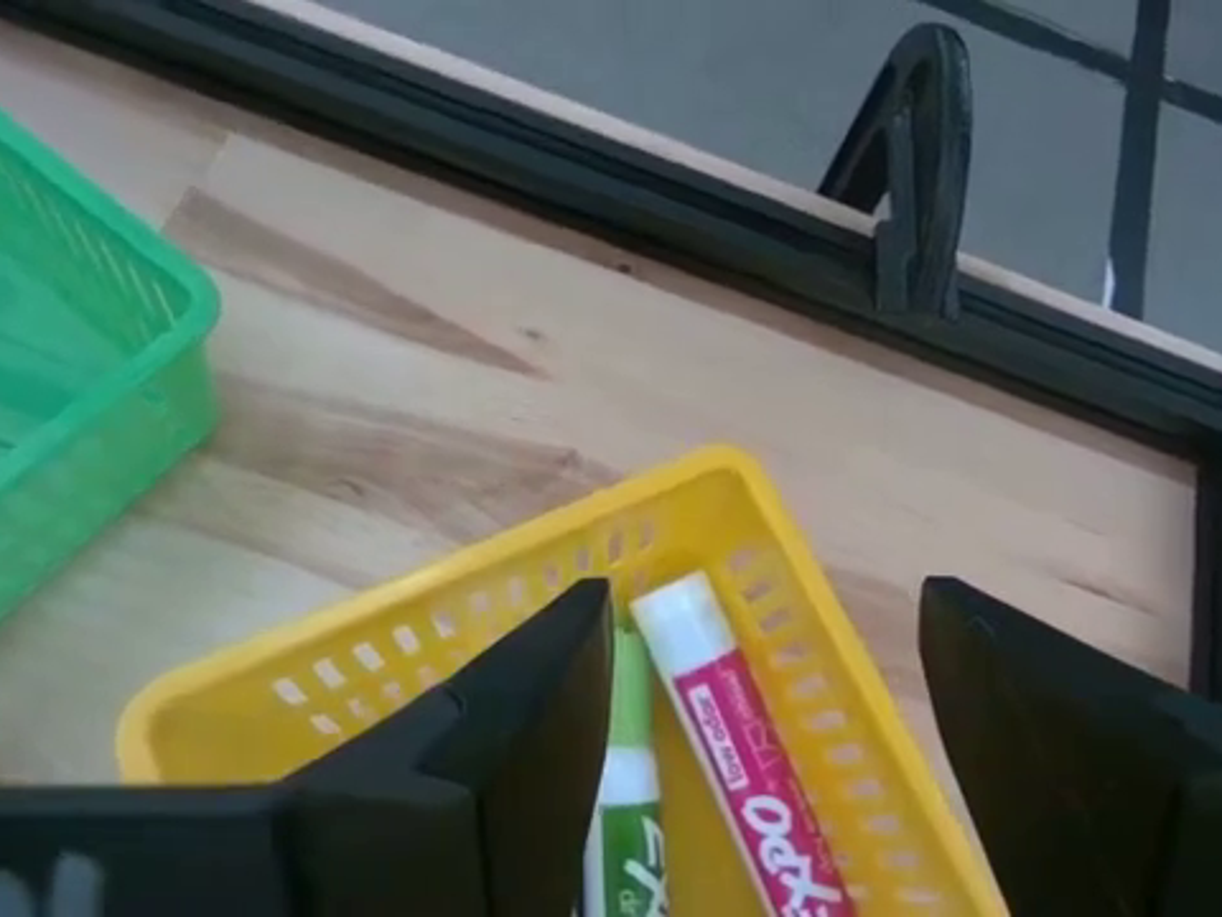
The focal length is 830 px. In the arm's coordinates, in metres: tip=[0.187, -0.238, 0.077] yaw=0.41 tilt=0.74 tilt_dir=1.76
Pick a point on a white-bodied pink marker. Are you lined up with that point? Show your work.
White-bodied pink marker: pixel (681, 622)
Going straight down, the gripper lands at: (671, 668)
Error right in the image ≈ 0.002 m
Error up in the image ≈ 0.009 m
Image right, in the arm's axes = (cos(yaw), sin(yaw)) = (cos(0.41), sin(0.41)) = (0.917, 0.399)
Image up, in the arm's axes = (-sin(yaw), cos(yaw)) = (-0.399, 0.917)
Move = error right · image right + error up · image up = 0.002 · (0.917, 0.399) + 0.009 · (-0.399, 0.917) = (-0.002, 0.009) m
Goal = tip + move = (0.187, -0.238) + (-0.002, 0.009) = (0.185, -0.229) m
Distance to move = √((-0.002)² + 0.009²) = 0.009 m
Lined up (within 0.02 m)? 0.009 < 0.02, so yes
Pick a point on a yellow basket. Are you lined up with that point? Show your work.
Yellow basket: pixel (268, 701)
Going straight down, the gripper lands at: (671, 668)
Error right in the image ≈ -0.073 m
Error up in the image ≈ -0.011 m
Image right, in the arm's axes = (cos(yaw), sin(yaw)) = (cos(0.41), sin(0.41)) = (0.917, 0.399)
Image up, in the arm's axes = (-sin(yaw), cos(yaw)) = (-0.399, 0.917)
Move = error right · image right + error up · image up = -0.073 · (0.917, 0.399) + (-0.011) · (-0.399, 0.917) = (-0.063, -0.039) m
Goal = tip + move = (0.187, -0.238) + (-0.063, -0.039) = (0.124, -0.277) m
Distance to move = √((-0.063)² + (-0.039)²) = 0.074 m
Lined up (within 0.02 m)? 0.074 ≥ 0.02, so no
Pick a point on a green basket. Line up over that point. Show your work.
Green basket: pixel (42, 306)
Going straight down, the gripper lands at: (671, 668)
Error right in the image ≈ -0.151 m
Error up in the image ≈ 0.083 m
Image right, in the arm's axes = (cos(yaw), sin(yaw)) = (cos(0.41), sin(0.41)) = (0.917, 0.399)
Image up, in the arm's axes = (-sin(yaw), cos(yaw)) = (-0.399, 0.917)
Move = error right · image right + error up · image up = -0.151 · (0.917, 0.399) + 0.083 · (-0.399, 0.917) = (-0.172, 0.016) m
Goal = tip + move = (0.187, -0.238) + (-0.172, 0.016) = (0.015, -0.222) m
Distance to move = √((-0.172)² + 0.016²) = 0.173 m
Already lined up (within 0.02 m)? 0.173 ≥ 0.02, so no
